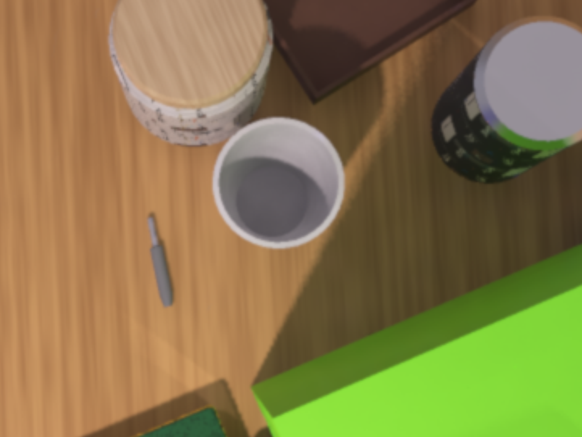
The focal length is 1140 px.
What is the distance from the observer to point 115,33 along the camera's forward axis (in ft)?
1.859

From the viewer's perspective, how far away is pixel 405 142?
0.681 metres

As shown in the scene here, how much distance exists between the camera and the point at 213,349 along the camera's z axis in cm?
66.1

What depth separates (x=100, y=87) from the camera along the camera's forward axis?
0.674m

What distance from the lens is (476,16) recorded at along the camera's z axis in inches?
27.24

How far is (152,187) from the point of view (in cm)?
66.9

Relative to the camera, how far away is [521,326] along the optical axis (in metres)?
0.386

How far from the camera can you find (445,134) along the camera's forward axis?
0.643 meters
